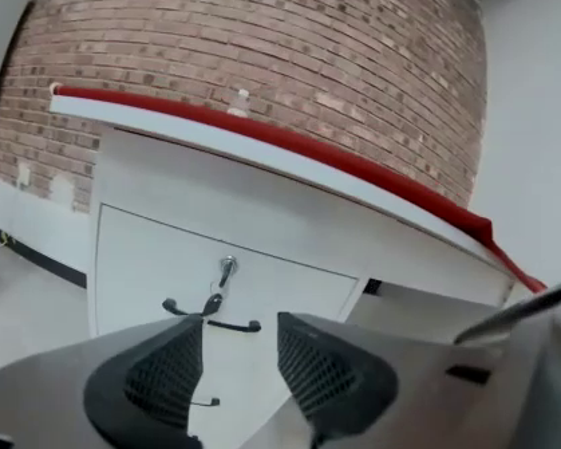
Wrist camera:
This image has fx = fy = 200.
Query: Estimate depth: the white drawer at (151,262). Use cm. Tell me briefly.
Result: Looking through the camera, the white drawer at (151,262) is about 18.4 cm away.
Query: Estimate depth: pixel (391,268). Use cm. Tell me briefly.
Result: Looking through the camera, pixel (391,268) is about 25.0 cm away.
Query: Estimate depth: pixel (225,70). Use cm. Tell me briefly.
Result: Looking through the camera, pixel (225,70) is about 60.2 cm away.
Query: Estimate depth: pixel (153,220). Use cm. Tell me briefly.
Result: Looking through the camera, pixel (153,220) is about 17.2 cm away.
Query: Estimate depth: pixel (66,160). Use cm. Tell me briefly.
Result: Looking through the camera, pixel (66,160) is about 53.2 cm away.
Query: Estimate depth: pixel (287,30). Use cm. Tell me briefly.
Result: Looking through the camera, pixel (287,30) is about 60.3 cm away.
